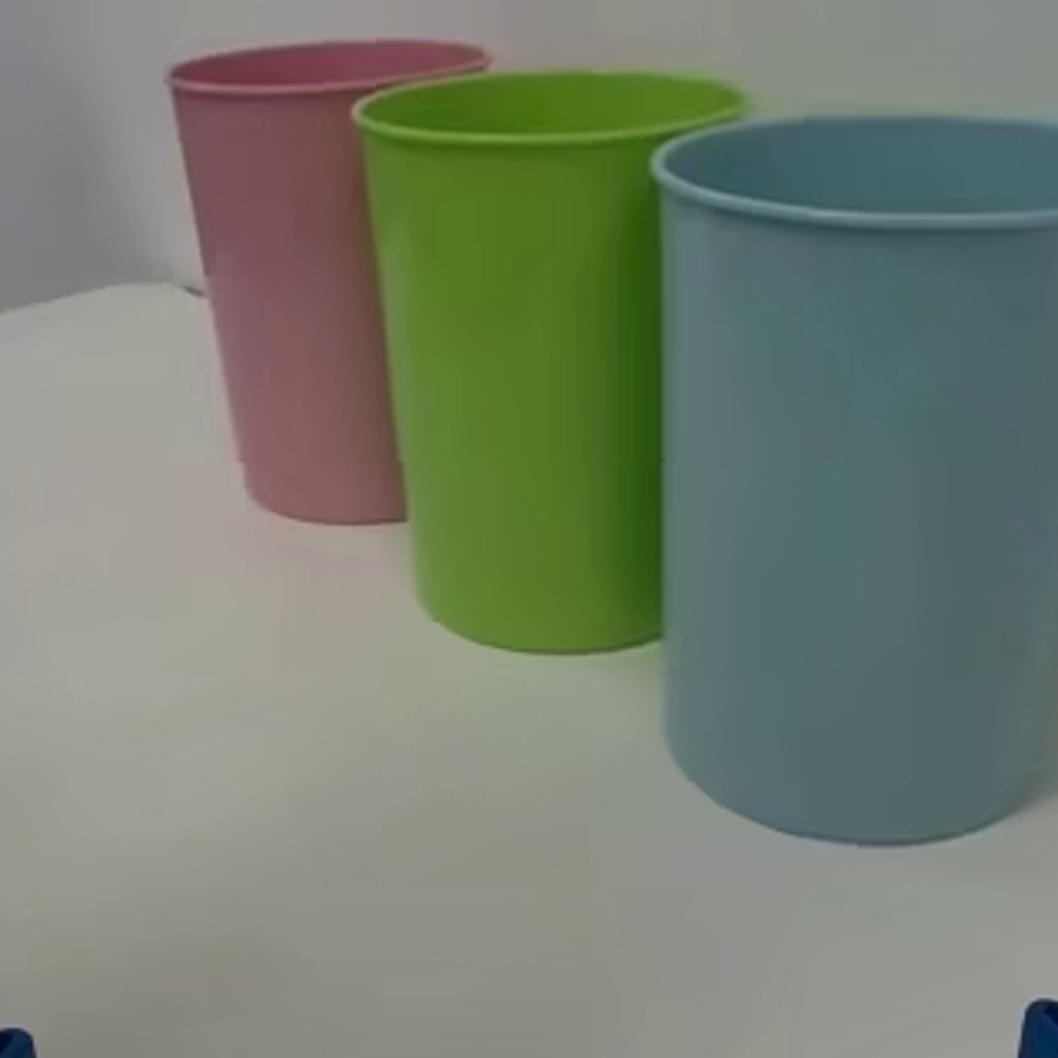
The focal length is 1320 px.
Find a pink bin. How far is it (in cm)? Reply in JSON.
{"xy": [271, 161], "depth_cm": 61.0}
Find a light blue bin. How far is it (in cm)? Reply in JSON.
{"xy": [886, 420], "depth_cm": 38.9}
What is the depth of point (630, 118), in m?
0.598
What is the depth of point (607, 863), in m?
0.470
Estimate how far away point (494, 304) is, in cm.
51.1
